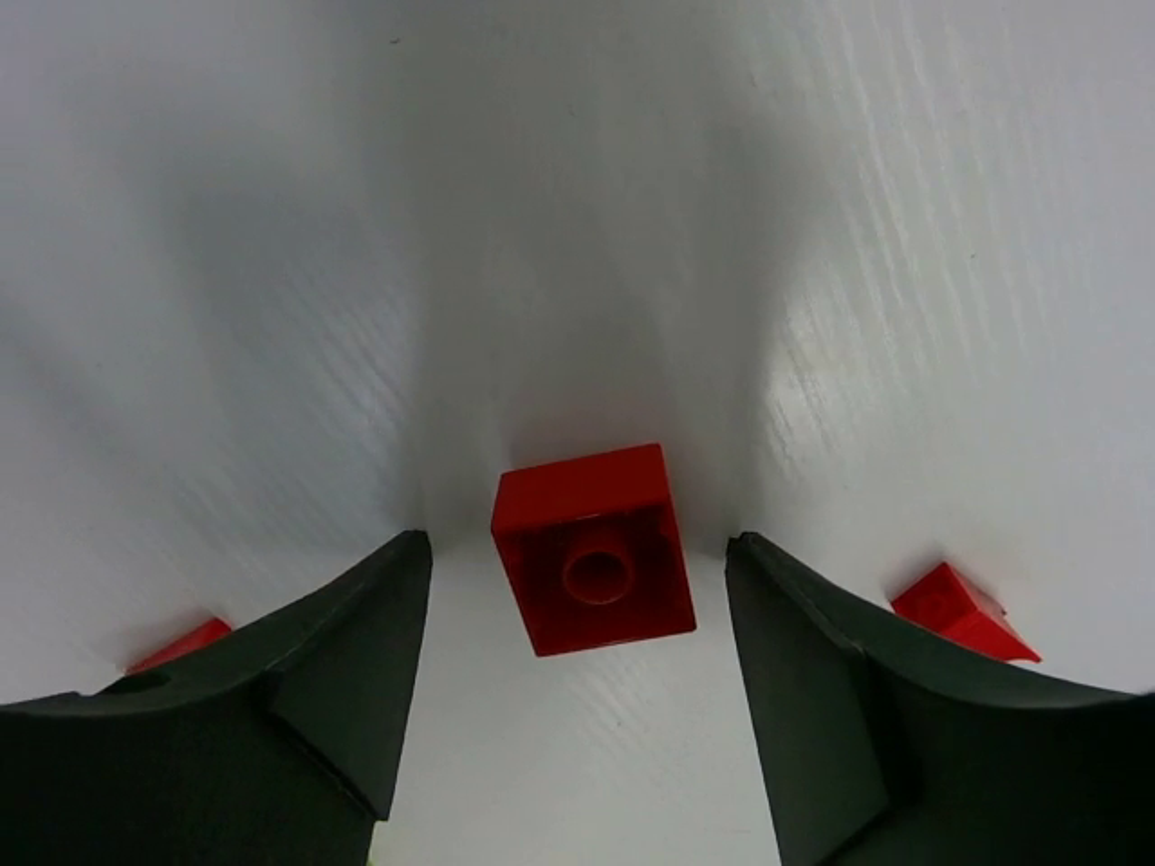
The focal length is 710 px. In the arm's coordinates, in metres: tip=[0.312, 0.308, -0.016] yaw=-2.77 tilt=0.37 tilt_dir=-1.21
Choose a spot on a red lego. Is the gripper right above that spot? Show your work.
Red lego: at (587, 542)
Going straight down, the gripper lands at: (577, 544)
Error right in the image ≈ 0.002 m
Error up in the image ≈ 0.013 m
Image right, in the arm's axes = (cos(yaw), sin(yaw)) = (cos(-2.77), sin(-2.77)) = (-0.932, -0.363)
Image up, in the arm's axes = (-sin(yaw), cos(yaw)) = (0.363, -0.932)
Move = error right × image right + error up × image up = 0.002 × (-0.932, -0.363) + 0.013 × (0.363, -0.932) = (0.003, -0.013) m
New position = tip + move = (0.312, 0.308) + (0.003, -0.013) = (0.315, 0.295) m
Distance to move = √(0.003² + (-0.013)²) = 0.013 m
Lined up (within 0.02 m)? 0.013 < 0.02, so yes
